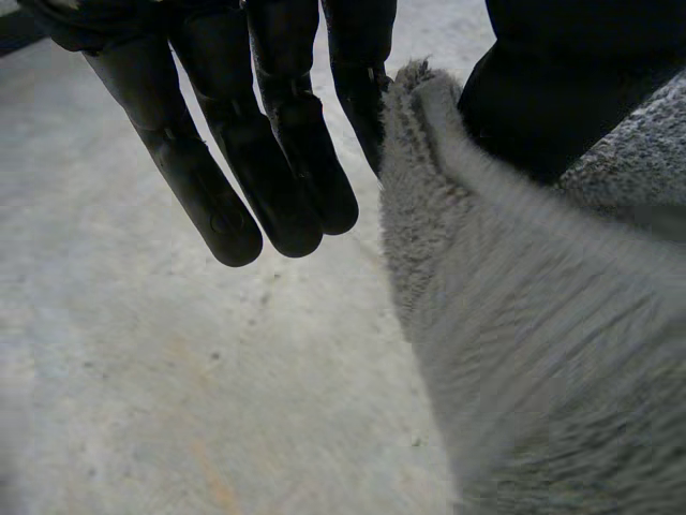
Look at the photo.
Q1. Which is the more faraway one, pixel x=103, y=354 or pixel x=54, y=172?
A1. pixel x=54, y=172

